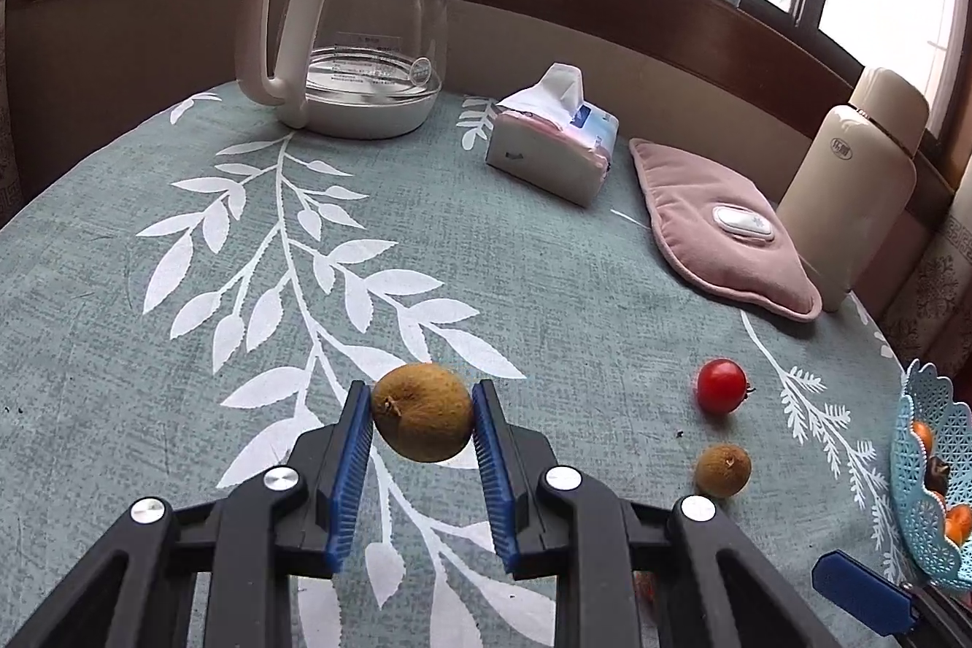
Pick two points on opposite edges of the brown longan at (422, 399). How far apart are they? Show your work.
Physical size ≈ 2.7 cm
Opposite edges: (422, 363), (422, 463)
Size in the image = 463 − 363 = 100 px
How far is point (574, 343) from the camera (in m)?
0.218
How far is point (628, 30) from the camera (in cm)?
44.1
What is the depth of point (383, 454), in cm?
15.7
